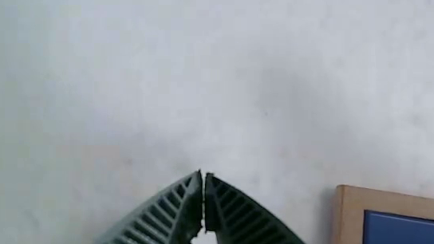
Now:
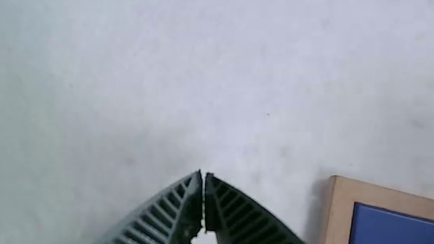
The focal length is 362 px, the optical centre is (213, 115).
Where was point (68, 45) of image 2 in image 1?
[68, 48]
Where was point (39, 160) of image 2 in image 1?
[38, 161]
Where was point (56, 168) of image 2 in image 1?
[55, 169]
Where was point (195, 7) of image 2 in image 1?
[194, 8]
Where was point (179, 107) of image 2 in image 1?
[178, 107]
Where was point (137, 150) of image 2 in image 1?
[136, 151]
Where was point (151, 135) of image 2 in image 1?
[150, 136]
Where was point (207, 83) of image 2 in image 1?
[207, 83]
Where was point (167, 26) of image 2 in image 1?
[166, 27]
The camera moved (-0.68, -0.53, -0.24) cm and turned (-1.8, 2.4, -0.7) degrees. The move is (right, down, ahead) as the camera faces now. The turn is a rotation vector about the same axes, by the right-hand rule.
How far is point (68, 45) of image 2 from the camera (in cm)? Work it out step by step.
Same point in image 1: (68, 48)
Lens distortion: small
With the camera's turn undone = (68, 48) rotated by (1.8, -2.4, 0.7) degrees = (50, 33)
Shift in x = 50 - 68 = -18 px
Pixels from centre = 50 - 213 = -163 px
Depth = (focal length × move right - pixels from centre × move ahead) / shift = (362 × (-0.68) - (-163) × (-0.24)) / (-18) = (-246.16 - 39.12) / (-18) = -285.28 / (-18) = 15.8 cm
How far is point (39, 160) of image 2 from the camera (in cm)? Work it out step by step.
Same point in image 1: (38, 161)
Lens distortion: small
With the camera's turn undone = (38, 161) rotated by (1.8, -2.4, 0.7) degrees = (19, 148)
Shift in x = 19 - 39 = -20 px
Pixels from centre = 19 - 213 = -194 px
Depth = (focal length × move right - pixels from centre × move ahead) / shift = (362 × (-0.68) - (-194) × (-0.24)) / (-20) = (-246.16 - 46.56) / (-20) = -292.72 / (-20) = 14.6 cm
